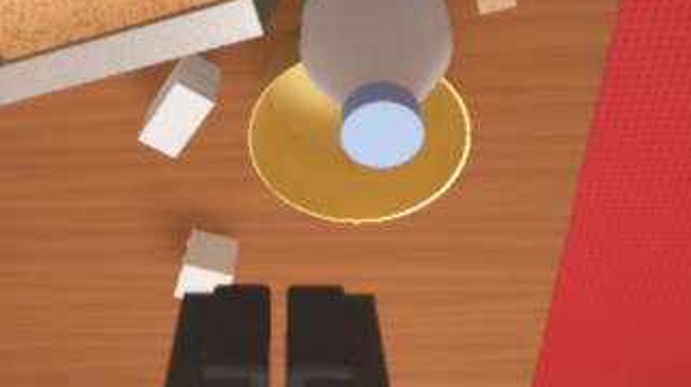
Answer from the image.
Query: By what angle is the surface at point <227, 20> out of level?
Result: Approximately 13 degrees
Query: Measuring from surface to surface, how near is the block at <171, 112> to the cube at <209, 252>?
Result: Approximately 10.8 cm
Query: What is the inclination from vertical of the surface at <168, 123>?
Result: Approximately 89 degrees
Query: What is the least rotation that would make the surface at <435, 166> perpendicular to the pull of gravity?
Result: Approximately 85 degrees
